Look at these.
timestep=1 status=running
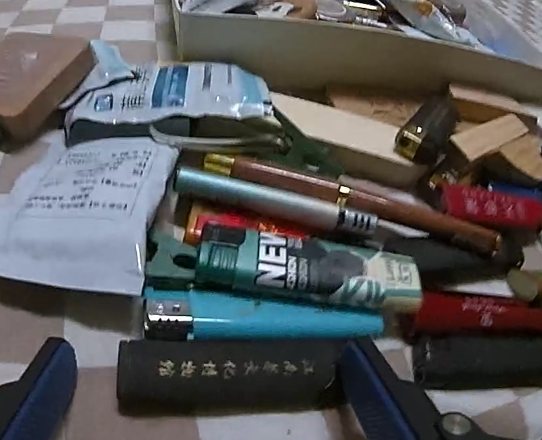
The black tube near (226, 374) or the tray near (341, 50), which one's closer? The black tube.
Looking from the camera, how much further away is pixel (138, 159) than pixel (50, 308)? Around 1.5 inches deeper.
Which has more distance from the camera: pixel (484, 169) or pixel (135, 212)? Looks like pixel (484, 169).
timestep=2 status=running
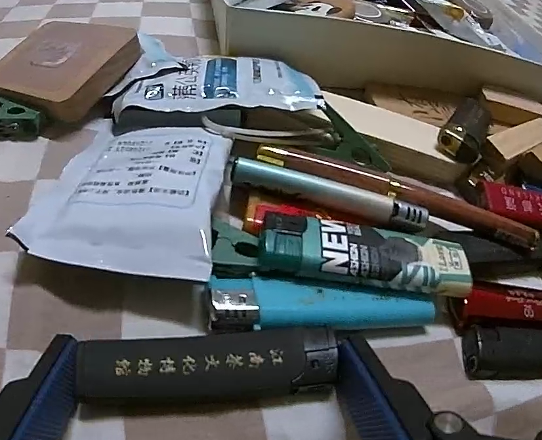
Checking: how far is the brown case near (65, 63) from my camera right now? 6.8 inches or so.
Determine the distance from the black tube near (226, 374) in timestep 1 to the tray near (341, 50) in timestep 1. Looks like 7.4 inches.
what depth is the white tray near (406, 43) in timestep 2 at Looks like 8.6 inches.
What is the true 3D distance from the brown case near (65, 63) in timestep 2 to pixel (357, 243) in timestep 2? About 6.4 inches.
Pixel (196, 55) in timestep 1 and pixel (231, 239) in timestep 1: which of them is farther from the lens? Pixel (196, 55) in timestep 1 is deeper.
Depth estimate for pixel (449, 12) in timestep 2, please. Close to 10.5 inches.
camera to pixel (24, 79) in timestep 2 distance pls Approximately 6.6 inches.
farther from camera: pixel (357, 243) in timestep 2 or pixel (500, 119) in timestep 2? pixel (500, 119) in timestep 2
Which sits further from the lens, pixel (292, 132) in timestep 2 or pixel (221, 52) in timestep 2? That's pixel (221, 52) in timestep 2.
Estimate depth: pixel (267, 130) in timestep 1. It's about 7.2 inches away.
